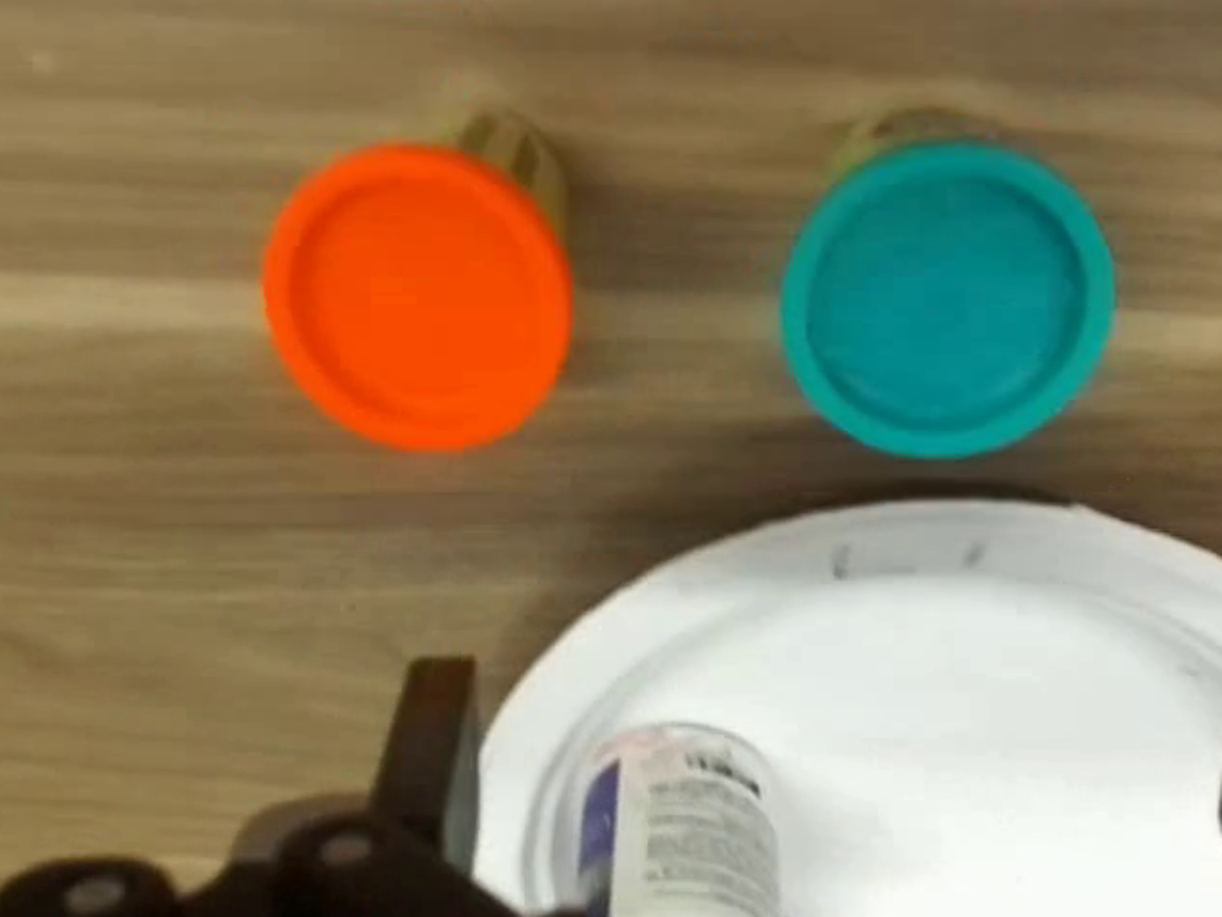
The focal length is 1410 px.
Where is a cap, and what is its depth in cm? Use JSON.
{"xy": [410, 260], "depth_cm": 22.7}
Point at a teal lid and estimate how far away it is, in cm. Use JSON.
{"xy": [948, 283], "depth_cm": 22.1}
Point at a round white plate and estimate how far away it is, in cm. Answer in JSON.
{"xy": [975, 658], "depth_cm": 31.4}
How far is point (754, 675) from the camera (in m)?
0.32
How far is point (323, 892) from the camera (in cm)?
10.9
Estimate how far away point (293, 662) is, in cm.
34.0
